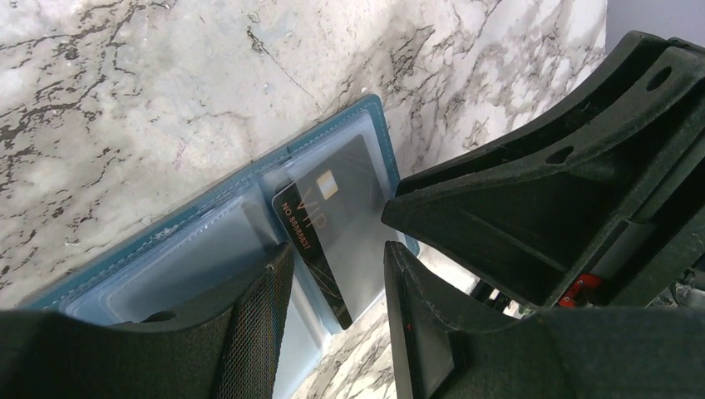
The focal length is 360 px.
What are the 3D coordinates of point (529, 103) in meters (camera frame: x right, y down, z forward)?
(0.148, -0.086, 0.305)

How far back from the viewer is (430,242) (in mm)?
169

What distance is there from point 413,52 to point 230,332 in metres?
0.170

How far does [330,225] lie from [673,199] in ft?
0.417

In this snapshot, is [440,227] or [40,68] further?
[440,227]

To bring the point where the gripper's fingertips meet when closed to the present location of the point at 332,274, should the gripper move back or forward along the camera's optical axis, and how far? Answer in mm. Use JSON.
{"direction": "forward", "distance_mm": 22}

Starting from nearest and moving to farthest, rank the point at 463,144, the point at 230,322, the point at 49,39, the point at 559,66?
1. the point at 230,322
2. the point at 49,39
3. the point at 463,144
4. the point at 559,66

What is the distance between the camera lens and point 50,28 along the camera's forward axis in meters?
0.094

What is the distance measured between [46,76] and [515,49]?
0.905 feet

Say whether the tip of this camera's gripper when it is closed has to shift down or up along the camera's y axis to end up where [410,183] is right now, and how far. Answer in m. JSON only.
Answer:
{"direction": "up", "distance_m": 0.029}

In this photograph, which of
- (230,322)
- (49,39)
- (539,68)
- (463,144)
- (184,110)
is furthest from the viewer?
(539,68)

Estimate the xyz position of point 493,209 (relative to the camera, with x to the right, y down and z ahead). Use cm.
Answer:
(5.7, 0.2, 14.9)

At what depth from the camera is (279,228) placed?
15.0 centimetres

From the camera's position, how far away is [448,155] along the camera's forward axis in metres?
0.236

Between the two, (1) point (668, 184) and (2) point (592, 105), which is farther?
(2) point (592, 105)

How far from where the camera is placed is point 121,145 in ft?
0.363

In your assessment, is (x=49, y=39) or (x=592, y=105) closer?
(x=49, y=39)

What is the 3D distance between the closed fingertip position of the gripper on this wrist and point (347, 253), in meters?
0.028

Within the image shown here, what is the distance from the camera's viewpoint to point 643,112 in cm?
10.4

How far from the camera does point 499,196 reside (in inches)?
5.74

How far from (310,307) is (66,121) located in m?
0.114

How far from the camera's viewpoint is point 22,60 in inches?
3.63

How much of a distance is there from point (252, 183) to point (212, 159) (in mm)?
17

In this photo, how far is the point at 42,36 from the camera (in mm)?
94

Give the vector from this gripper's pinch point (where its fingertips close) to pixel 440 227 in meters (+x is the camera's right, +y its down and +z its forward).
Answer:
(0.045, -0.008, 0.015)

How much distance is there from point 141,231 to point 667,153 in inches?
6.55

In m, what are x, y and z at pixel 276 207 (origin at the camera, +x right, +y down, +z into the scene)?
(-0.032, 0.001, 0.144)
